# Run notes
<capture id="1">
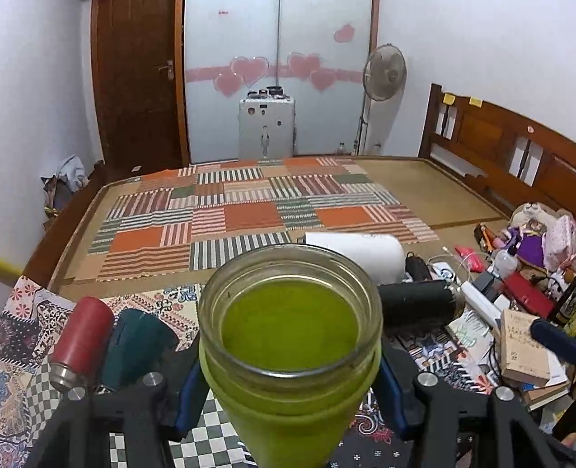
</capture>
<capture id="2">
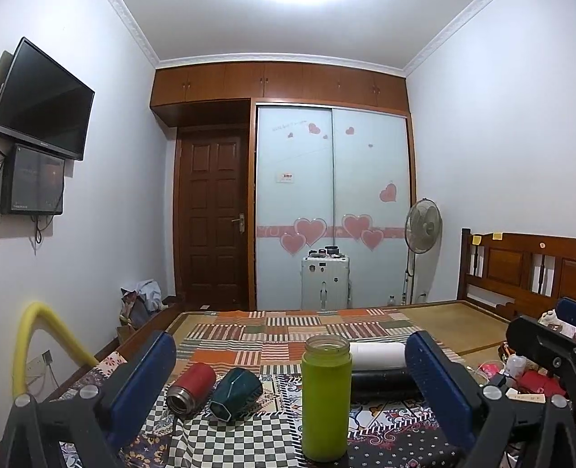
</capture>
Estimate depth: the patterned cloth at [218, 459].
27.3cm
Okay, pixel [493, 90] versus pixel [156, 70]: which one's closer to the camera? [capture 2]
Pixel [493, 90]
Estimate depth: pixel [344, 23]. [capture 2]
171.0cm
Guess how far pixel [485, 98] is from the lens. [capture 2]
131.0cm
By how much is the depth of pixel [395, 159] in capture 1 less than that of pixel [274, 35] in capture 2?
40.7cm
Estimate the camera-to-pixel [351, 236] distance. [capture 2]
239.1cm
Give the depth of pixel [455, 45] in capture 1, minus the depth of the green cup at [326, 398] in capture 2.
83.3cm
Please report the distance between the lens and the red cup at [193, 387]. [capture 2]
39.3cm
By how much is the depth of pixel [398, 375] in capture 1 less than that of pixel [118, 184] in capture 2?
170.1cm
